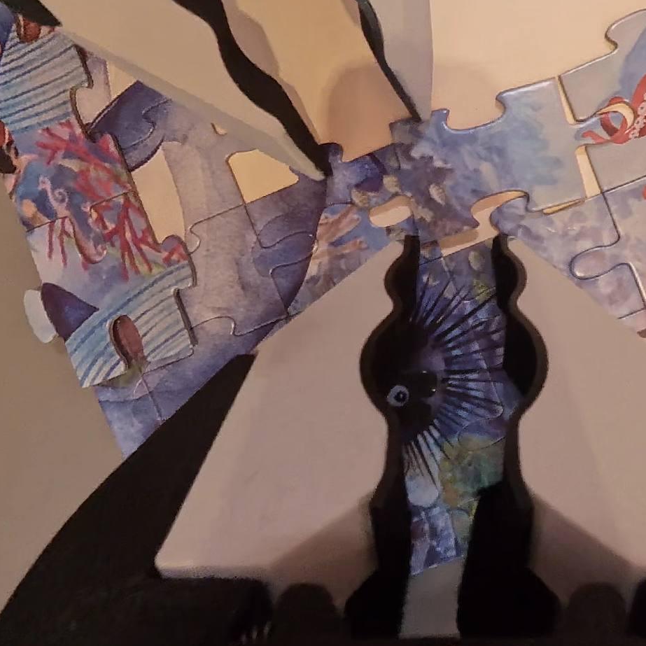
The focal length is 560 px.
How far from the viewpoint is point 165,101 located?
0.562ft

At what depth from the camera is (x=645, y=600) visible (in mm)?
57

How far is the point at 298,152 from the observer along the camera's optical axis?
0.142m

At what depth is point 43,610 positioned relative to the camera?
6.8cm

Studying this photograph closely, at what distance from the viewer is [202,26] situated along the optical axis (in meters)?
0.116

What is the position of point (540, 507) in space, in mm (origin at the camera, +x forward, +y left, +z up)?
(66, -28, -23)

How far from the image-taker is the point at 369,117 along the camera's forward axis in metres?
0.156

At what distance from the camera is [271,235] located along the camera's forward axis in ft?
0.550

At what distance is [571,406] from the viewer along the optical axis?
0.078 m

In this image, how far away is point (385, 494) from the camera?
7.2 centimetres

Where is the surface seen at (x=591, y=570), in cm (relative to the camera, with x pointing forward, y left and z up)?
(6.2, -3.2, -3.0)

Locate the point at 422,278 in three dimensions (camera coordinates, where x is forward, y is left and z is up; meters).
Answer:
(0.156, -0.030, 0.012)
